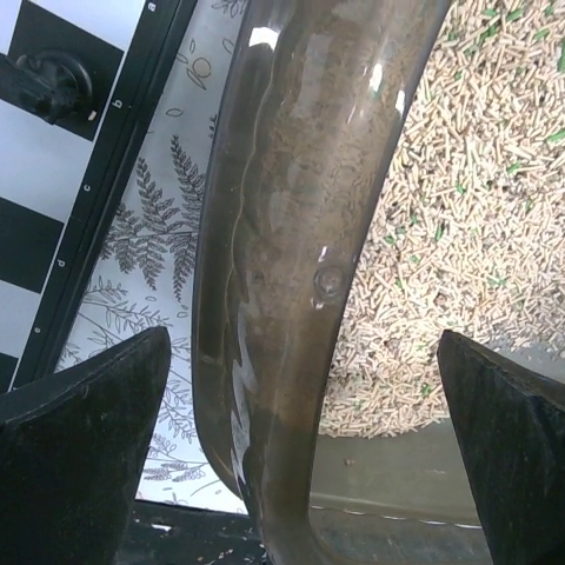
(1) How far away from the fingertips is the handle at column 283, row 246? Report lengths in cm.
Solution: 5.2
